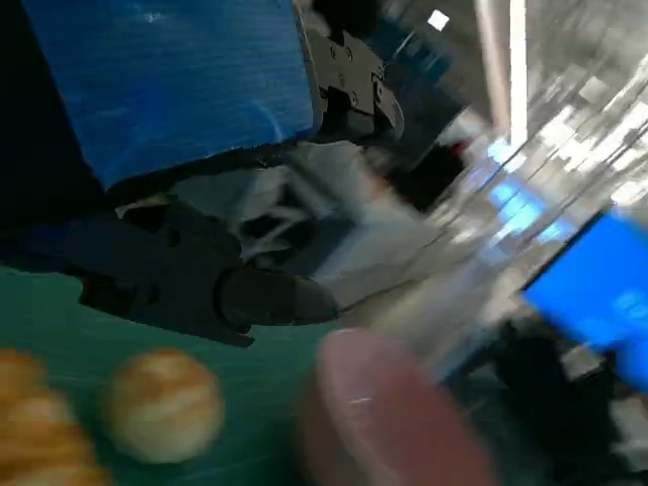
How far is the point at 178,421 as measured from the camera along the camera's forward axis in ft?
0.864

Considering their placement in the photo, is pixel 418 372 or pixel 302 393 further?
pixel 418 372

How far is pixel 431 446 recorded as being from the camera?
0.377m

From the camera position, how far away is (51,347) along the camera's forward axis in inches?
11.14

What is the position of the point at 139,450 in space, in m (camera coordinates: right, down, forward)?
(-0.121, 0.135, 0.260)

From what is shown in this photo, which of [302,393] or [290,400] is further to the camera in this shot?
[290,400]

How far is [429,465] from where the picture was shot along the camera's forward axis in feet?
1.189

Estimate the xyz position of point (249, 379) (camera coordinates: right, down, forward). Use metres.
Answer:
(-0.076, 0.139, 0.412)

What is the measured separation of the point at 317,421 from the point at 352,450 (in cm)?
3.6

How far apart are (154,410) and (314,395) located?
0.354ft

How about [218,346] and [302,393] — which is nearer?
[302,393]

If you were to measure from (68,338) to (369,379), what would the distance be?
285mm

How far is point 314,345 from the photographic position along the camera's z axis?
1.868ft

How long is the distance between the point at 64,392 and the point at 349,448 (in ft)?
0.639

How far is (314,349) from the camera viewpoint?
0.561 meters

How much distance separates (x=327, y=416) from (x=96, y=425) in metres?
0.156

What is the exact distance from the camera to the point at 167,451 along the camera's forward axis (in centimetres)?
26.3

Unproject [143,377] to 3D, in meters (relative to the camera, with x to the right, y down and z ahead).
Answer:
(-0.121, 0.089, 0.267)

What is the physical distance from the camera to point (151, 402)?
0.851ft

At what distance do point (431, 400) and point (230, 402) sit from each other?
20.5 centimetres

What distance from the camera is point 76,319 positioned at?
1.042 feet
